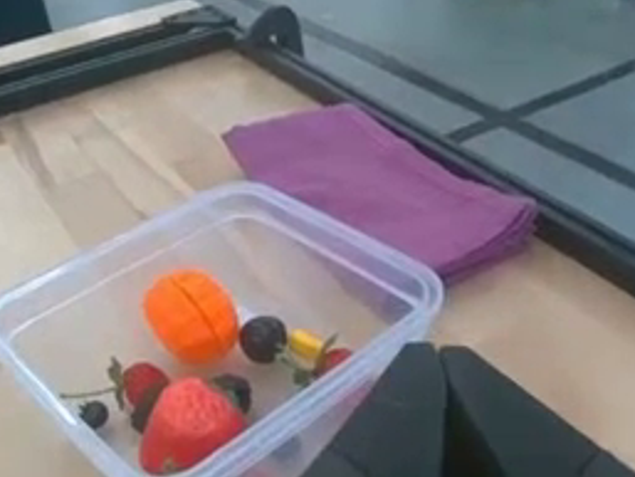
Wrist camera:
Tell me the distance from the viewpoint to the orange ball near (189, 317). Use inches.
16 inches
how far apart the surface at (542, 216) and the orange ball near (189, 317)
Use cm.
23 centimetres
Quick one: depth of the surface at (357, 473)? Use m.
0.07 metres
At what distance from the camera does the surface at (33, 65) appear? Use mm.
809 millimetres
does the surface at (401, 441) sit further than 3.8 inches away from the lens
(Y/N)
N
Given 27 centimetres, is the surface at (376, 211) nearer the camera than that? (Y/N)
N
